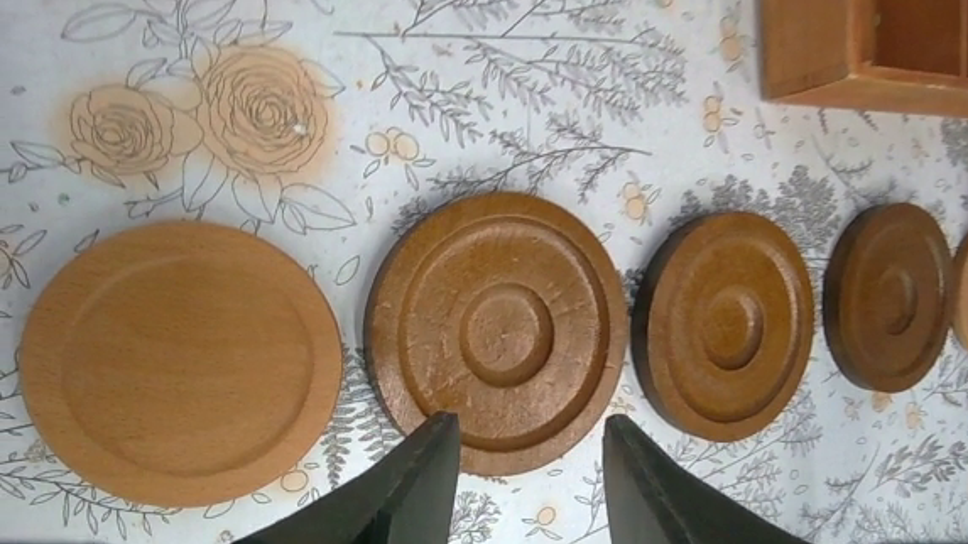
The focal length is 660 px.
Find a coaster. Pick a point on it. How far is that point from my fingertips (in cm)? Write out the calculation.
Where the fingertips would meet: at (528, 426), depth ≈ 14.9 cm
Coaster: at (181, 347), depth ≈ 20.1 cm
Ahead = object depth − fingertip depth = 20.1 − 14.9 = 5.2 cm
Right of the fingertips ≈ -10.8 cm
Down from the fingertips ≈ -1.8 cm
Straight-line distance = √(ahead² + right² + down²) = √(5.2² + (-10.8)² + (-1.8)²) = 12.1 cm
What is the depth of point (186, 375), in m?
0.203
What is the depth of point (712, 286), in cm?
30.3
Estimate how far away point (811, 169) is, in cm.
34.2
